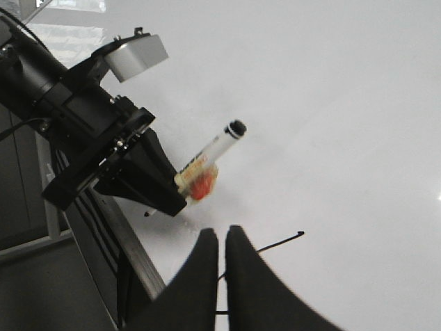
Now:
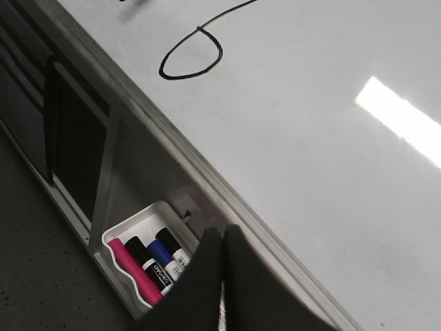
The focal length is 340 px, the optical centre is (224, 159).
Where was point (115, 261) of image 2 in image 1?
out of view
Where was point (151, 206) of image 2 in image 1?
out of view
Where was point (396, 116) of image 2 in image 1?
out of view
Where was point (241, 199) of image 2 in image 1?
out of view
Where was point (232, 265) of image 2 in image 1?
on the gripper
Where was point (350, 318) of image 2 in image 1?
out of view
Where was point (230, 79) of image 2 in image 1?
hidden
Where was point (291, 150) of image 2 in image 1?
out of view
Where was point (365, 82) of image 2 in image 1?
out of view
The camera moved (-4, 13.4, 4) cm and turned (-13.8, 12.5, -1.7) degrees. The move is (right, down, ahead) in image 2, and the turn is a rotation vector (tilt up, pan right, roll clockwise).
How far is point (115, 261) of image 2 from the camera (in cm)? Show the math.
Same point in image 1: out of view, so can't triangulate
Estimated depth ≈ 36.9 cm
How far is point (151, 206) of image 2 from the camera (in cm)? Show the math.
Same point in image 1: out of view, so can't triangulate
Estimated depth ≈ 40.1 cm
